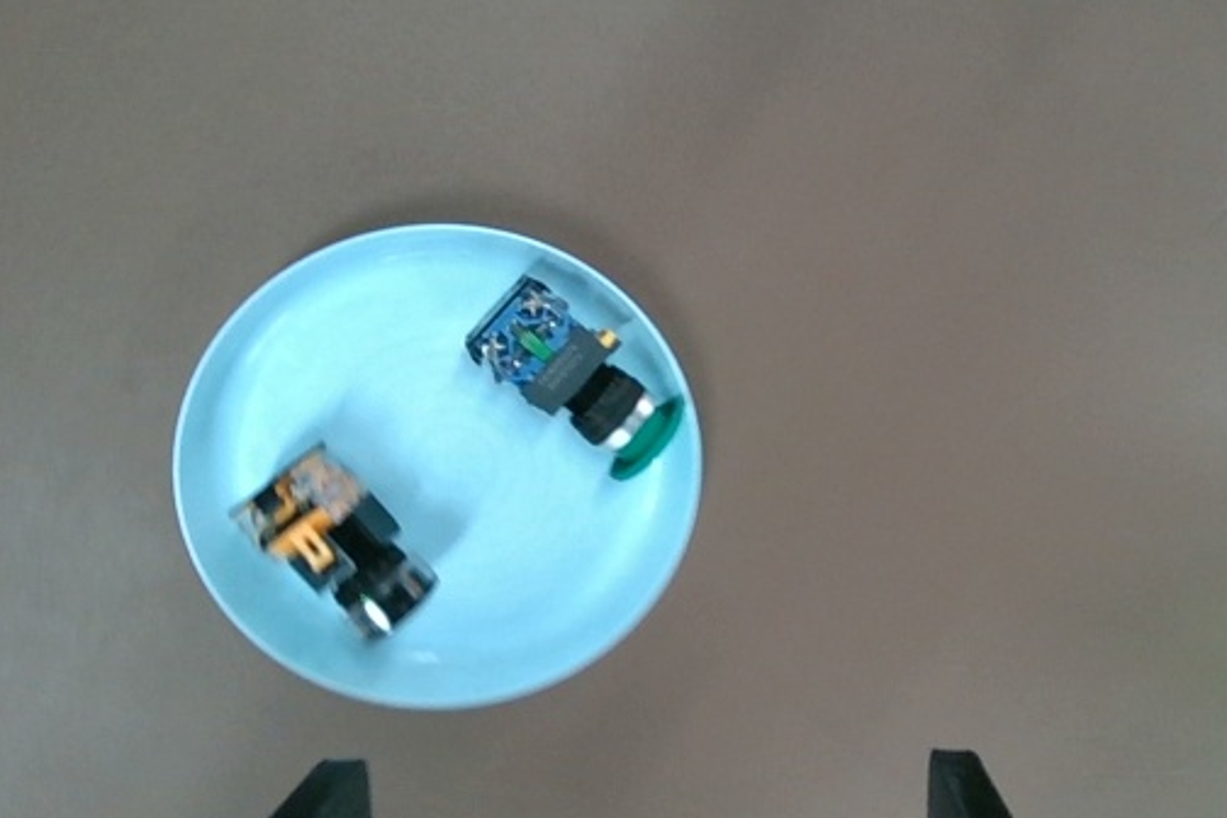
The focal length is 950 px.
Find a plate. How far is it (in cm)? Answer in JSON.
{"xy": [551, 553], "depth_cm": 37.6}
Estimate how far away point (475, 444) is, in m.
0.358
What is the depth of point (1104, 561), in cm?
45.3
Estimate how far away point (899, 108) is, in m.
0.370
